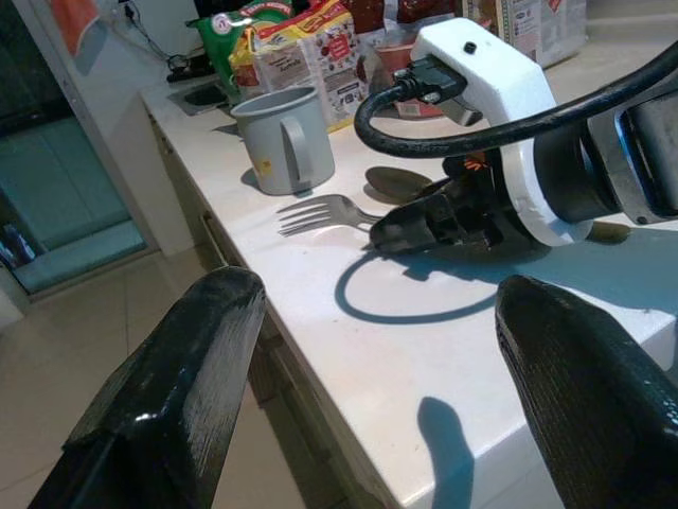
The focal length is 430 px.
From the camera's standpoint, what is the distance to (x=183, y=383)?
0.06 metres

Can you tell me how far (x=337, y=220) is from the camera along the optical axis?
0.33m

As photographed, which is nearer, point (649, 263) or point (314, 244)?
point (649, 263)

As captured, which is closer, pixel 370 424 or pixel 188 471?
pixel 188 471

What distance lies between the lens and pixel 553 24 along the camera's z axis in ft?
1.70

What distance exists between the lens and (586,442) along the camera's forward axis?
0.07 metres

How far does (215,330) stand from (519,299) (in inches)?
2.41

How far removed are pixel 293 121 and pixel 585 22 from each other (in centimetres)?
43.5

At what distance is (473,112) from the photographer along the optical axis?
19.3 cm

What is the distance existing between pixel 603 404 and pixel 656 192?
0.13 metres

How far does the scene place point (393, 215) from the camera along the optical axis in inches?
9.99

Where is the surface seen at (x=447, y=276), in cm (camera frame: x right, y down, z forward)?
(5.7, 1.2, 23.8)

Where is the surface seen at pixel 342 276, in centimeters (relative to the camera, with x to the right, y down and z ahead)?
(-0.1, 1.4, 26.4)

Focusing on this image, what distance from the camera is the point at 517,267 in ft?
0.75

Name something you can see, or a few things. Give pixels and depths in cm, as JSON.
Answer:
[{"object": "fork", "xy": [319, 215], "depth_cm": 34.3}]

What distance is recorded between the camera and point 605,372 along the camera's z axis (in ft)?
0.21

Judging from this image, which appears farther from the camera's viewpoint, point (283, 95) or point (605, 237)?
point (283, 95)

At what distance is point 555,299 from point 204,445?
0.223ft
